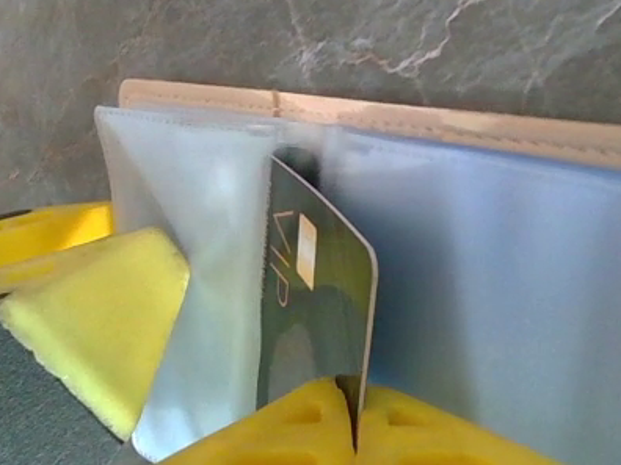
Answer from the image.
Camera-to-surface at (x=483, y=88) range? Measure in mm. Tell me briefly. About 87 millimeters.
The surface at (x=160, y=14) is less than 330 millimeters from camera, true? yes
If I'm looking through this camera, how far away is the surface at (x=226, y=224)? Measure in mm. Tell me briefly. The camera is 134 millimeters from the surface at (x=226, y=224).
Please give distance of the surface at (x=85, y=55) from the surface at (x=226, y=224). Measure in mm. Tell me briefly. Approximately 97 millimeters.
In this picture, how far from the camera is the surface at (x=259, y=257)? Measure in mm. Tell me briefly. About 128 millimeters.
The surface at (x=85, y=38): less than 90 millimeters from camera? no
